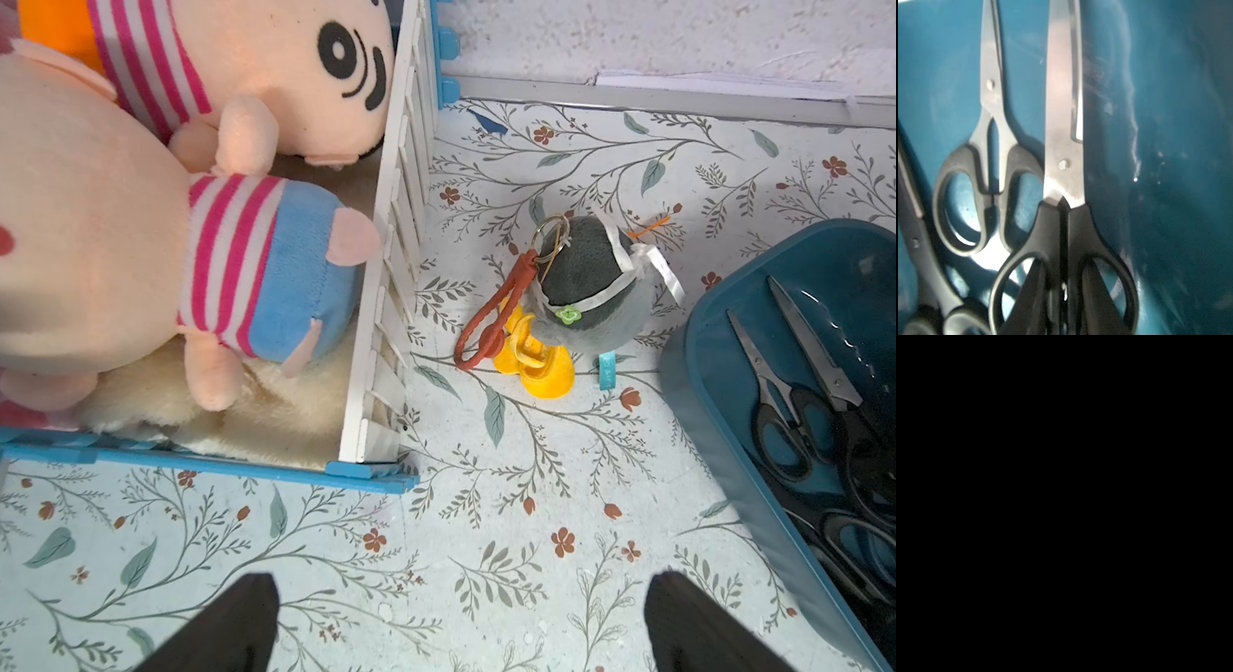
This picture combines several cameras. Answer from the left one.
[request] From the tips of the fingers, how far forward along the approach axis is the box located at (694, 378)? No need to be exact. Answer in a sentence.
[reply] The approach depth from the fingertips to the box located at (694, 378) is about 5 inches.
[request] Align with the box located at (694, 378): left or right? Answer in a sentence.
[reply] Relative to the gripper, the box located at (694, 378) is on the right.
